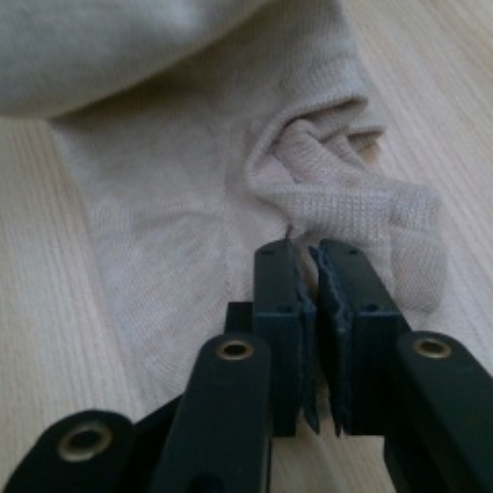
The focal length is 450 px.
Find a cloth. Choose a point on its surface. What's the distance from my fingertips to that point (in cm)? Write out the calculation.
Where the fingertips would meet: at (301, 272), depth ~ 11.2 cm
Cloth: at (198, 97), depth ~ 13.4 cm
Forward = object depth - fingertip depth = 13.4 - 11.2 = 2.2 cm
Right of the fingertips ~ -2.9 cm
Down from the fingertips ~ -5.1 cm
Total distance = sqrt(forward**2 + right**2 + down**2) = sqrt(2.2**2 + (-2.9)**2 + (-5.1)**2) = 6.3 cm
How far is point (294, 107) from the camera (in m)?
0.114
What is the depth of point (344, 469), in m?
0.099
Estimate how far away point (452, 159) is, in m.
0.130
